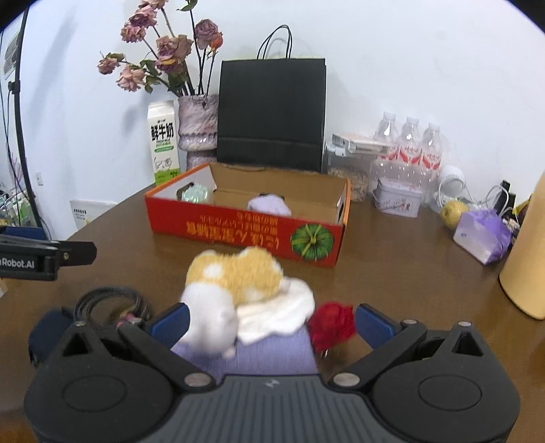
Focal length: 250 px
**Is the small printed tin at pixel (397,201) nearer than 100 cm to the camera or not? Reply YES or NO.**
YES

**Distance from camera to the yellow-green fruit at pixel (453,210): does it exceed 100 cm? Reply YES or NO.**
NO

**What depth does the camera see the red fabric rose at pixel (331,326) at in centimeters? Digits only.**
22

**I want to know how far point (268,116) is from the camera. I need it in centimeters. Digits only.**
52

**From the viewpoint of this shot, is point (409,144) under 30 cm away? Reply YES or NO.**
NO

